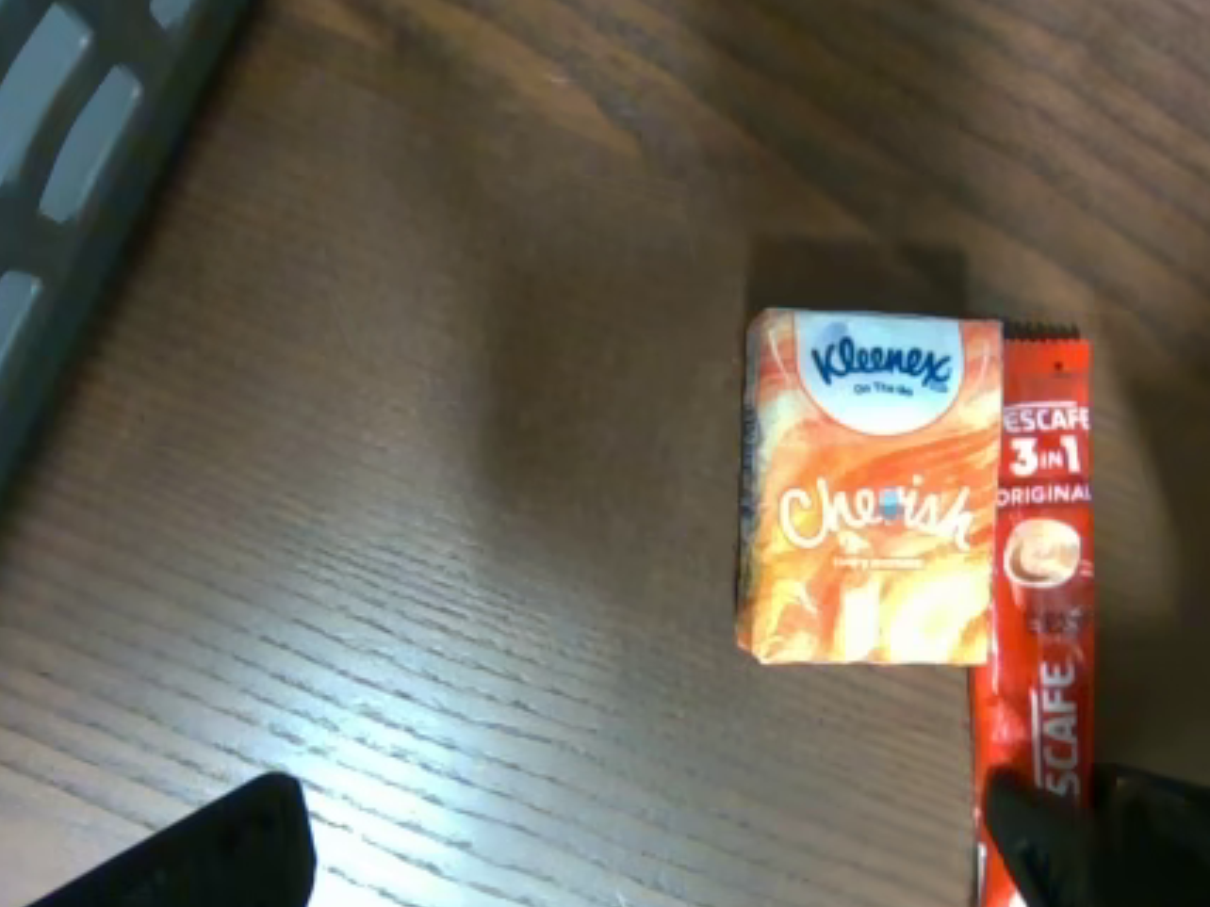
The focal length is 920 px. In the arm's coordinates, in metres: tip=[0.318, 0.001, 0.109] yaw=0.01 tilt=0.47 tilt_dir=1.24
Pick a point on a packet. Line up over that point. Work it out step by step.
Packet: pixel (1036, 685)
Where the gripper would land: (603, 640)
Gap right in the image ~ 0.100 m
Gap up in the image ~ -0.010 m
Image right, in the arm's axes = (cos(yaw), sin(yaw)) = (cos(0.01), sin(0.01)) = (1.000, 0.010)
Image up, in the arm's axes = (-sin(yaw), cos(yaw)) = (-0.010, 1.000)
Move = gap right * image right + gap up * image up = 0.100 * (1.000, 0.010) + (-0.010) * (-0.010, 1.000) = (0.100, -0.009) m
Target = tip + move = (0.318, 0.001) + (0.100, -0.009) = (0.418, -0.008) m
Length of the move = sqrt(0.100**2 + (-0.009)**2) = 0.100 m
Lined up already (within 0.02 m)? 0.100 >= 0.02, so no
